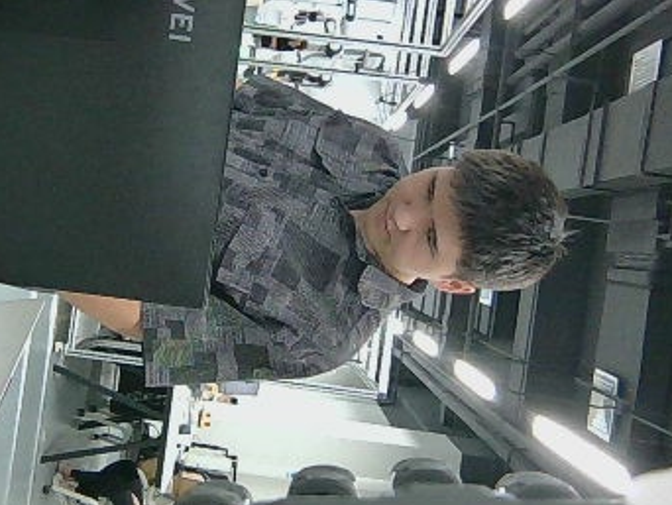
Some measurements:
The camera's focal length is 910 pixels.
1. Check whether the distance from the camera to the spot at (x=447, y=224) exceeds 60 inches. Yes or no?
No.
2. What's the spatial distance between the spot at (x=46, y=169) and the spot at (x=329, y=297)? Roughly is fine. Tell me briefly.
Approximately 18 inches.
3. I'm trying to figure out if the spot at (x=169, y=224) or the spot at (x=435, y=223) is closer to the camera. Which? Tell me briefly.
The spot at (x=169, y=224), I think.
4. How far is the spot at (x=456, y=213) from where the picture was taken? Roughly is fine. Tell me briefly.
Roughly 41 inches.
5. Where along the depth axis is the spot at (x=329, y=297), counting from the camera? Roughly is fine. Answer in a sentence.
The spot at (x=329, y=297) sits about 45 inches away.
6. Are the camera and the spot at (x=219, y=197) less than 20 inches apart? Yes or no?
No.
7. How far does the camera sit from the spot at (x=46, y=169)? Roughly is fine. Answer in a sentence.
It's 30 inches away.
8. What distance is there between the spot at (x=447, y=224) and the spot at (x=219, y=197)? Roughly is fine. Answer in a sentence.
It's about 14 inches.
